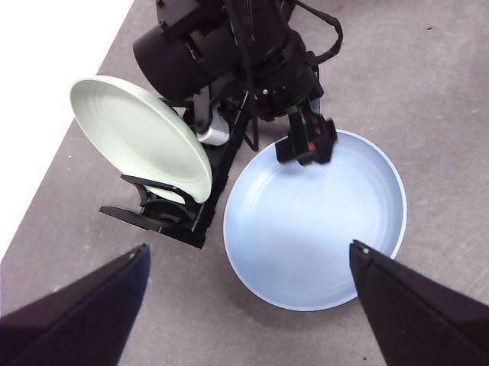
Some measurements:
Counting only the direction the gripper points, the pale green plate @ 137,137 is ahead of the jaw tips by 318 mm.
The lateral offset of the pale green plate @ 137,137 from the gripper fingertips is 143 mm left.
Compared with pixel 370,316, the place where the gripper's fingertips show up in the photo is higher.
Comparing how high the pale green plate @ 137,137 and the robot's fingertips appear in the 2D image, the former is higher.
